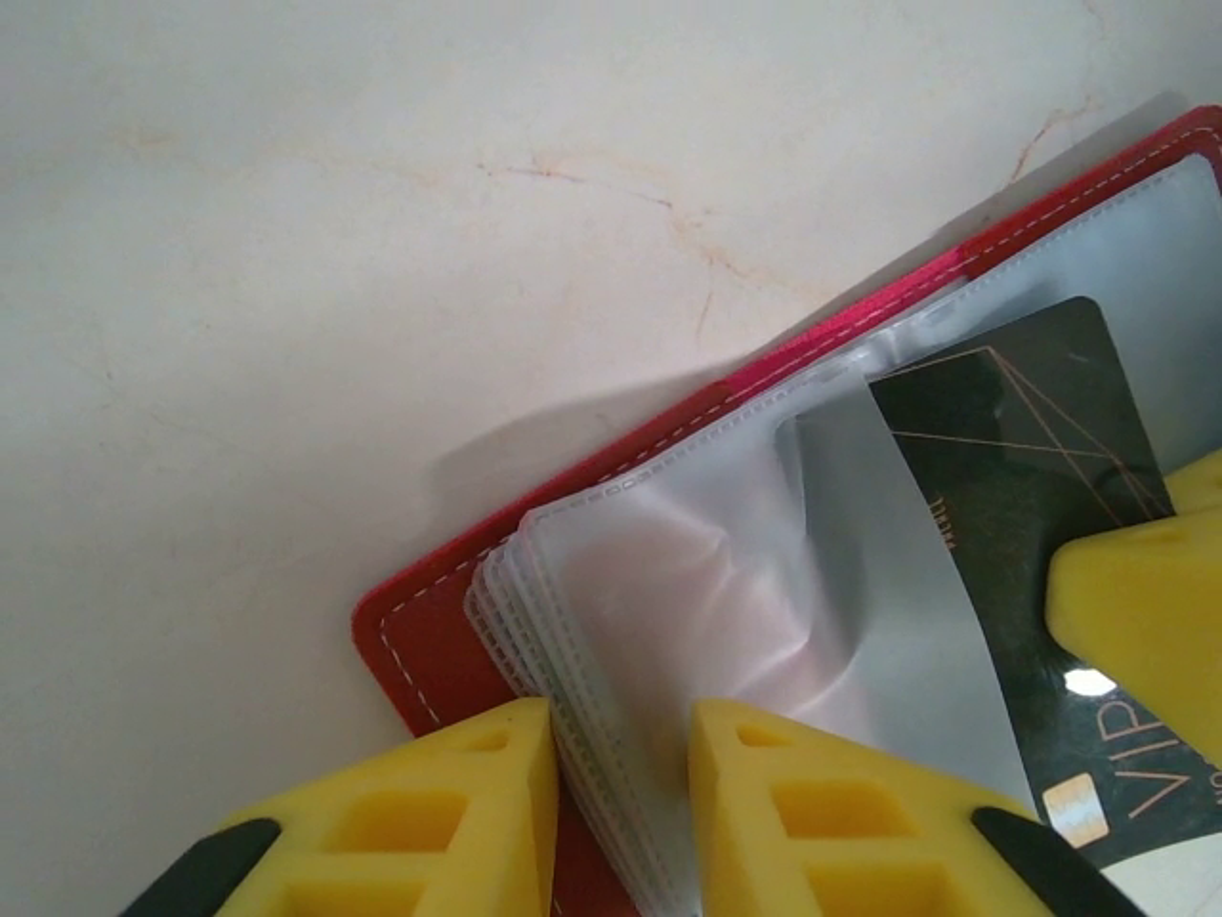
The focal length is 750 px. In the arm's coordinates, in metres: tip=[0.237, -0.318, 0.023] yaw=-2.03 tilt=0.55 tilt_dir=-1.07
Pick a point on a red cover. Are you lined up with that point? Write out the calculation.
Red cover: pixel (413, 635)
Where the gripper would land: (624, 736)
Offset right in the image ≈ -0.026 m
Offset up in the image ≈ 0.014 m
Image right, in the arm's axes = (cos(yaw), sin(yaw)) = (cos(-2.03), sin(-2.03)) = (-0.443, -0.896)
Image up, in the arm's axes = (-sin(yaw), cos(yaw)) = (0.896, -0.443)
Move = offset right · image right + offset up · image up = -0.026 · (-0.443, -0.896) + 0.014 · (0.896, -0.443) = (0.024, 0.017) m
Target = tip + move = (0.237, -0.318) + (0.024, 0.017) = (0.261, -0.301) m
Distance to move = √(0.024² + 0.017²) = 0.029 m
Lined up (within 0.02 m)? 0.029 ≥ 0.02, so no
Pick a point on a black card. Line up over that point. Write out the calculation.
Black card: pixel (1016, 425)
Where the gripper would land: (624, 736)
Offset right in the image ≈ 0.057 m
Offset up in the image ≈ 0.039 m
Image right, in the arm's axes = (cos(yaw), sin(yaw)) = (cos(-2.03), sin(-2.03)) = (-0.443, -0.896)
Image up, in the arm's axes = (-sin(yaw), cos(yaw)) = (0.896, -0.443)
Move = offset right · image right + offset up · image up = 0.057 · (-0.443, -0.896) + 0.039 · (0.896, -0.443) = (0.010, -0.068) m
Target = tip + move = (0.237, -0.318) + (0.010, -0.068) = (0.247, -0.386) m
Distance to move = √(0.010² + (-0.068)²) = 0.069 m
Lined up before moving (within 0.02 m)? 0.069 ≥ 0.02, so no
